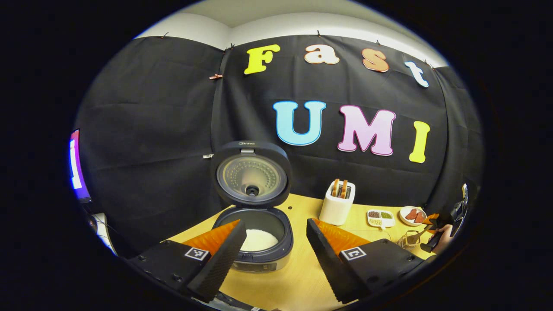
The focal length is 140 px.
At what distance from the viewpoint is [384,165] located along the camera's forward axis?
2.096 ft

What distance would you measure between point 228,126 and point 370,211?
3.774ft

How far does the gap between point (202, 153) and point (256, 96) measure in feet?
2.052

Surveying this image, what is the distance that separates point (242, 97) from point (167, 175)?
32.24 inches

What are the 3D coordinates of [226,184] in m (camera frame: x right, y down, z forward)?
(-0.155, 0.092, 0.401)

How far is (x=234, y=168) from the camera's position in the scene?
1.210ft

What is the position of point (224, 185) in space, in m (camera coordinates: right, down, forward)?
(-0.163, 0.095, 0.400)

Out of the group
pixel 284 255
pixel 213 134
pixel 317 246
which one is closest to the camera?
pixel 317 246

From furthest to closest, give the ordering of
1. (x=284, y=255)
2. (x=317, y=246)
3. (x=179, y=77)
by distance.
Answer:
(x=179, y=77)
(x=284, y=255)
(x=317, y=246)

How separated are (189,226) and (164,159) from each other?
1.993 ft

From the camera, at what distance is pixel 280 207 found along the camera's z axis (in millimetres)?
686

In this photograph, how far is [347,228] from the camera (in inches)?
19.23

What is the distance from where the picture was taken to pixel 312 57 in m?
0.675

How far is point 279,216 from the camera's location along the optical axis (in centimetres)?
40.1

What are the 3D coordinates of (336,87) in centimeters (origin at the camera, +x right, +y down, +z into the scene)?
(36.3, -48.9, 68.3)

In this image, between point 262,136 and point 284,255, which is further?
point 262,136

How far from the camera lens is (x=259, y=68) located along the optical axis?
2.719 ft

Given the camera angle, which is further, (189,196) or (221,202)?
(221,202)

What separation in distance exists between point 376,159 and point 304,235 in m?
0.617

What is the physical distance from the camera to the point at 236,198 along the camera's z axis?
1.399 ft

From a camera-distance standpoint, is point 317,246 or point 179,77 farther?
point 179,77

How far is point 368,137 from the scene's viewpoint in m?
0.663

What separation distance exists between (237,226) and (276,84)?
3.166ft
